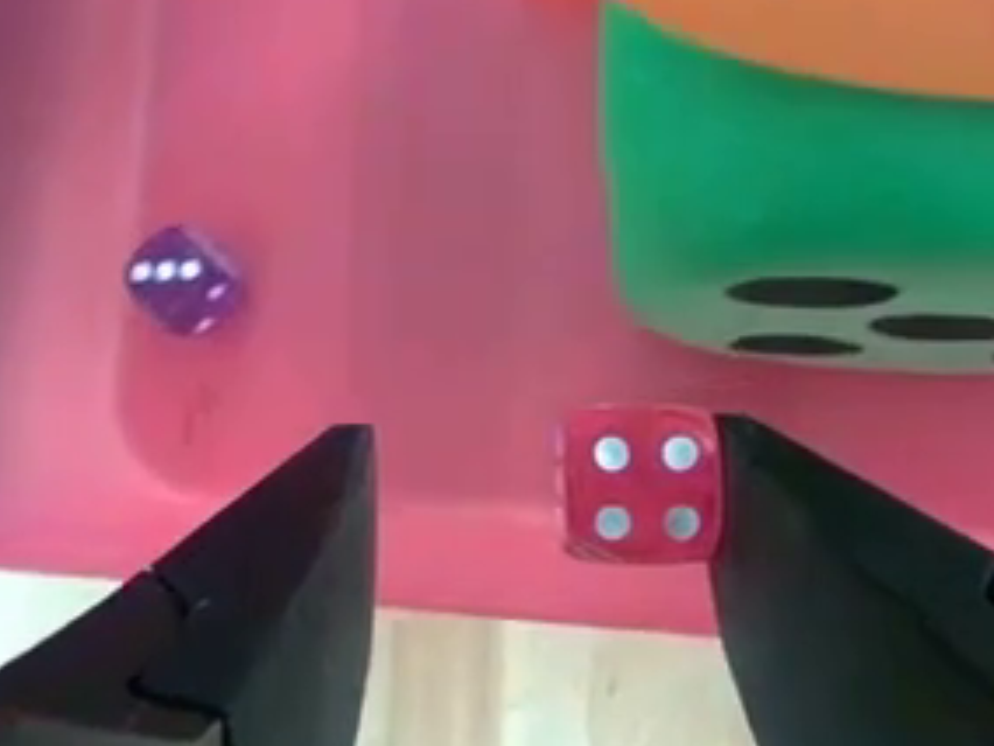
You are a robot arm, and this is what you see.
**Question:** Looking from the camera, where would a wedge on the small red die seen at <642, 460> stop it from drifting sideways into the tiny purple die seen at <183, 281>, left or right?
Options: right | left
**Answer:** left

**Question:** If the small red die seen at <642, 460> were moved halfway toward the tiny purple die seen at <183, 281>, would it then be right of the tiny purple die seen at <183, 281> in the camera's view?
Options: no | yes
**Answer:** yes

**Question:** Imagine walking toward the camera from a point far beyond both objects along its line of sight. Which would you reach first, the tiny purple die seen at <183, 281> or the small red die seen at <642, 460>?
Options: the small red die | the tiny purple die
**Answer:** the tiny purple die

